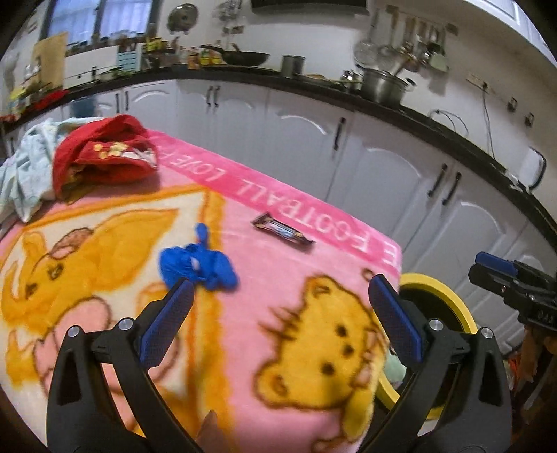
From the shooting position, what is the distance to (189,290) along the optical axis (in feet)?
0.341

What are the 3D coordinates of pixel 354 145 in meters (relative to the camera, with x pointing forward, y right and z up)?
(0.710, 0.275, 0.276)

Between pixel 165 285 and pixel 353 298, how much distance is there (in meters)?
0.208

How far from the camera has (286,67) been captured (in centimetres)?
99.5

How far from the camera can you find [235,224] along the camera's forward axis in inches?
11.42

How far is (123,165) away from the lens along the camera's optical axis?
278mm

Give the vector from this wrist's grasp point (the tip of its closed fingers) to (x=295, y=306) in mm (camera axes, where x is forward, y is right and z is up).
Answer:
(79, 18, -53)

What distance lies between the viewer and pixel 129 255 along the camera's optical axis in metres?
0.210

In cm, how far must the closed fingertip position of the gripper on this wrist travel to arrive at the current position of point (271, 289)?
9.9

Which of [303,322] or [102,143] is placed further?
[102,143]

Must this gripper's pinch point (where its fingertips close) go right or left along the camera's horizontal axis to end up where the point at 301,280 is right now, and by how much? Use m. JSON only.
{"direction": "right", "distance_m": 0.027}

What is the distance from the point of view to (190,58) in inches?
54.26

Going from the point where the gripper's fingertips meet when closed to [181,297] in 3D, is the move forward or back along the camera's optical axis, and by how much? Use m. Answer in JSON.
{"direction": "back", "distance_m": 0.036}

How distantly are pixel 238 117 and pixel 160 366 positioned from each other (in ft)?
3.540

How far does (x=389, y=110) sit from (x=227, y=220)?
2.043ft

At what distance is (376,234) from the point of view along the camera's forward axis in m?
0.333

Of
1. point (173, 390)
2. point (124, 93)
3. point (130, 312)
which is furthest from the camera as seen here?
point (124, 93)

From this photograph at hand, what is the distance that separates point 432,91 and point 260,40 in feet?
4.141

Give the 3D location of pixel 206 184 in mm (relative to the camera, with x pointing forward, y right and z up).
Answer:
(355, -125, 64)

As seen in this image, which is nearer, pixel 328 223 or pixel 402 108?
pixel 328 223

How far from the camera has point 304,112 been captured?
2.522ft

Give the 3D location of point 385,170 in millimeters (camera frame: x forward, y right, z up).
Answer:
(678, 377, 181)

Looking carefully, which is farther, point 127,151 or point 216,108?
point 216,108

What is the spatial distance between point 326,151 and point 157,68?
161.4 cm

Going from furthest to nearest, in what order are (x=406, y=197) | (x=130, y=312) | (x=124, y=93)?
(x=124, y=93) > (x=406, y=197) > (x=130, y=312)

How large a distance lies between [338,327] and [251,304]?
93mm

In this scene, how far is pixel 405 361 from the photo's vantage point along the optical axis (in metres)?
0.061
